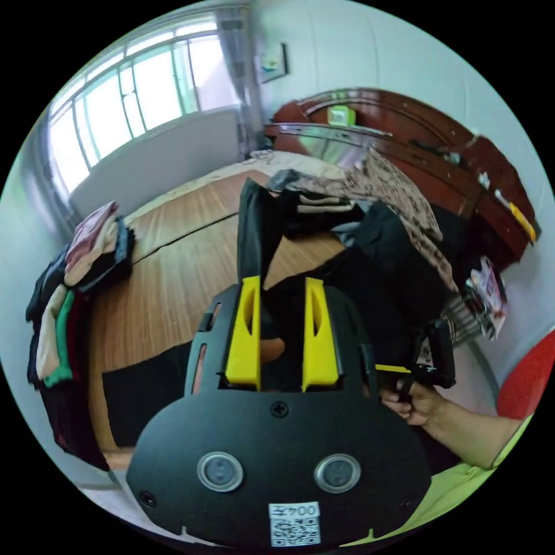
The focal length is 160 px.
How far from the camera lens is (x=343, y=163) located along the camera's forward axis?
3.456 ft

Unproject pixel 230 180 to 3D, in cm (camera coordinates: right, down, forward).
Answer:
(-46.1, -93.4, 126.7)

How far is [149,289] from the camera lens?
58.7cm

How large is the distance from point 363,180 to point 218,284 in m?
1.084

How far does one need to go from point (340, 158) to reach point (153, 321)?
1619 millimetres

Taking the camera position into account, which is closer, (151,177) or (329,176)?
(329,176)

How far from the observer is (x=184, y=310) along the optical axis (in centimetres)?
51.7

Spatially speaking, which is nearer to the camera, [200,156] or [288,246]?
[288,246]

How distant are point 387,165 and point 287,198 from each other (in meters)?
0.769

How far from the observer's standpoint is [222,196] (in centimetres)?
103.8

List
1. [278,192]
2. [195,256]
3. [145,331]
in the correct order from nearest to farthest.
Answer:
[145,331]
[195,256]
[278,192]

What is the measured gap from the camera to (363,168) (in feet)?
2.969

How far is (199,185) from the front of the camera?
1304mm

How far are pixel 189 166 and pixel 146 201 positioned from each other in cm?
84.0

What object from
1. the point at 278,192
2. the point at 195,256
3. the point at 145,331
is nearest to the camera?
the point at 145,331

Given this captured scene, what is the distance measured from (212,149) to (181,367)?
2.843 metres

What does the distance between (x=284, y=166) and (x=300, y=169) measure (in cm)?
21.8

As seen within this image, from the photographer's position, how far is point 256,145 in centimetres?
205.2

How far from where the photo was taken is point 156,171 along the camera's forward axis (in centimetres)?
162.8

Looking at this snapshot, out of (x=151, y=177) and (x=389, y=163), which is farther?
(x=151, y=177)

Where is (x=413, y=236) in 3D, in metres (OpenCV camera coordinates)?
(0.579, -0.203, 0.558)

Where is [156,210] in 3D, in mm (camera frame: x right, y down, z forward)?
(-1085, -631, 1094)

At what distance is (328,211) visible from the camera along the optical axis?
2.265ft
